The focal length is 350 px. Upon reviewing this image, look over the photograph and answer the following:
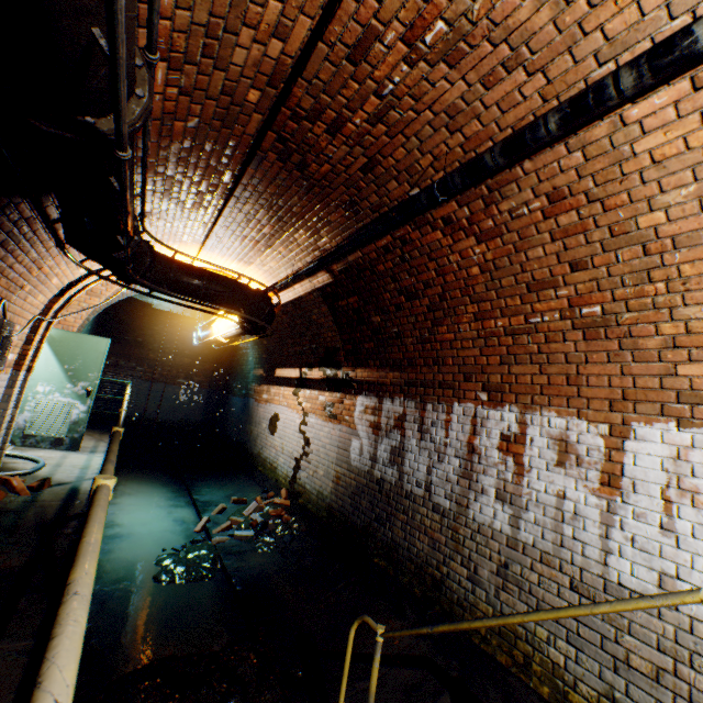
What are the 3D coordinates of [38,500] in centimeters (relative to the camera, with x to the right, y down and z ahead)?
(-356, 169, 400)

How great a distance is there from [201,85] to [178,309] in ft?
90.6

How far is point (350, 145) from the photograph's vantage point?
9.57 feet

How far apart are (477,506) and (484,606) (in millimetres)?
845

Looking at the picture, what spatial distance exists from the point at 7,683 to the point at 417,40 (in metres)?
4.04

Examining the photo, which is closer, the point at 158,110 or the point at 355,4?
the point at 355,4

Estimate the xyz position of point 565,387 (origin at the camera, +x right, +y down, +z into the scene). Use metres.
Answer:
(1.81, 0.30, 2.98)

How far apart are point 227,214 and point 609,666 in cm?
553

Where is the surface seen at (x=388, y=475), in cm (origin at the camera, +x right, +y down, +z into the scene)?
(50, 166, 473)

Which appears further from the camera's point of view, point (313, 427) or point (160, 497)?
point (160, 497)

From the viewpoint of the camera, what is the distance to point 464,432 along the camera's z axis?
3822mm

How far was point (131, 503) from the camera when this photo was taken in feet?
23.1

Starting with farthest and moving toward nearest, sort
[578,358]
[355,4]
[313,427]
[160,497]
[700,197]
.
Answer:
[160,497]
[313,427]
[578,358]
[700,197]
[355,4]

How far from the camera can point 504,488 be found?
3.32 metres

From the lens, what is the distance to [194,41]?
2.15m

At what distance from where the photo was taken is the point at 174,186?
3885mm

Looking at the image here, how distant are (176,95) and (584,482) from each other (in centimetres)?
425

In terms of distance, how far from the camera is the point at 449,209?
3230mm

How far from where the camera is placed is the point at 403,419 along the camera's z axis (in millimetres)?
4684

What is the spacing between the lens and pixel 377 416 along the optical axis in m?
5.18

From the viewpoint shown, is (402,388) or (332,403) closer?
(402,388)

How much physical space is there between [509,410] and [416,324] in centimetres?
153

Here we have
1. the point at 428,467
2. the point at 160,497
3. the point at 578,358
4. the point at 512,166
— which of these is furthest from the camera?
the point at 160,497
